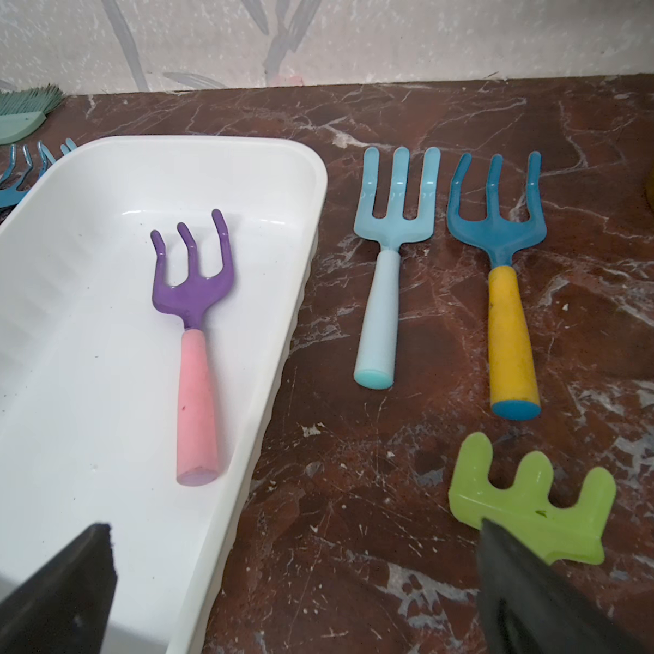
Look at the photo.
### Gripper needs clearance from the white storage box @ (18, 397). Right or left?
Right.

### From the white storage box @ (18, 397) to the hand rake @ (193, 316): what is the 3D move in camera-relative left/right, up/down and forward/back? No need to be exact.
Right: 14 cm, then up: 6 cm, then back: 0 cm.

